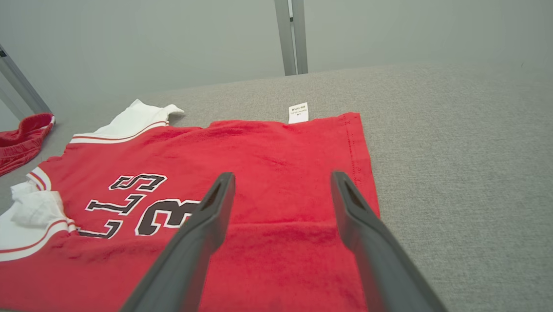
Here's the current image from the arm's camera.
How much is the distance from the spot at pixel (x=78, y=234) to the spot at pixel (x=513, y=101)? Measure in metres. 0.514 m.
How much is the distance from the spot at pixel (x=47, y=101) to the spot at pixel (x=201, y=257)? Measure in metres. 1.254 m.
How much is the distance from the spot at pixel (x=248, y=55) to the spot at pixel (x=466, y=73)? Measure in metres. 0.570 m.
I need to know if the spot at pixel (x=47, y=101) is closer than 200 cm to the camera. Yes.
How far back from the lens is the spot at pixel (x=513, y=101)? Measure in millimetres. 293 mm.
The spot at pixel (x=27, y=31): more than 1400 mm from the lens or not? No.
